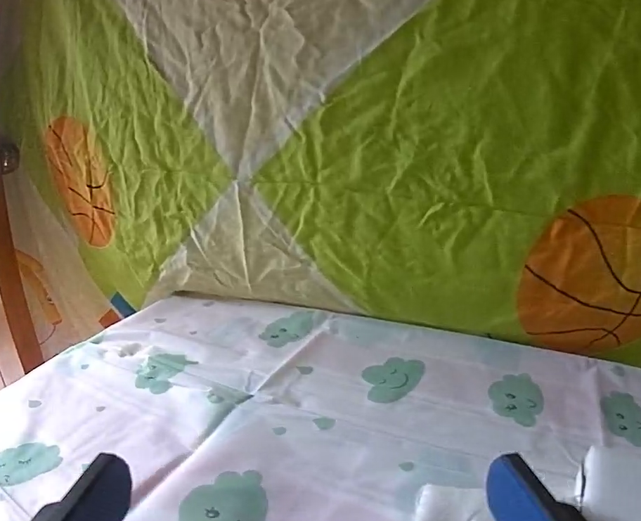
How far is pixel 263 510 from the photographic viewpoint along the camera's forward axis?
188mm

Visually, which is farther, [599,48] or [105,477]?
[599,48]

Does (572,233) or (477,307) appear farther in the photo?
(477,307)

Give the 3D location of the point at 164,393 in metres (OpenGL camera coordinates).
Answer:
(-0.116, -0.095, -0.291)

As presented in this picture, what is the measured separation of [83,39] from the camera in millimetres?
394

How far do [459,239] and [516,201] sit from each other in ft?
0.179

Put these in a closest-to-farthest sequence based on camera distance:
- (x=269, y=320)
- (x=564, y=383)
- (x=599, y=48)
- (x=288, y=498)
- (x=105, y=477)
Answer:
(x=105, y=477)
(x=288, y=498)
(x=599, y=48)
(x=564, y=383)
(x=269, y=320)

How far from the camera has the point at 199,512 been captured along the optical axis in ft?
0.602

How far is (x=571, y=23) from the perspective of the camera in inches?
9.14

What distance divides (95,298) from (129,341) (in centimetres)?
25.2

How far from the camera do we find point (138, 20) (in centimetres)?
36.4

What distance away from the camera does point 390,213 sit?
1.101 feet

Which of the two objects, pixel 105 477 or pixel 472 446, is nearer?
pixel 105 477

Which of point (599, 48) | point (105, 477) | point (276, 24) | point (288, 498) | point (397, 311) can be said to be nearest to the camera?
point (105, 477)

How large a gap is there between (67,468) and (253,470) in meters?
0.120

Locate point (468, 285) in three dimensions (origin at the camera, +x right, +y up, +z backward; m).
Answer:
(0.118, -0.017, -0.331)

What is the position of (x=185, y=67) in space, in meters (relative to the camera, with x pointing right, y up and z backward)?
(-0.122, 0.186, -0.361)

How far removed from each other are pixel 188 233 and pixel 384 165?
0.695 ft

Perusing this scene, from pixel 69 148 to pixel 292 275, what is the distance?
1.058ft

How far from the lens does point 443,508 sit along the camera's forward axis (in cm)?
15.6

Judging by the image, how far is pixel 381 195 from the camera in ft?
1.092

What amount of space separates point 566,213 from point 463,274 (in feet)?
0.317

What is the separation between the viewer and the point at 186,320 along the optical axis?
0.417m
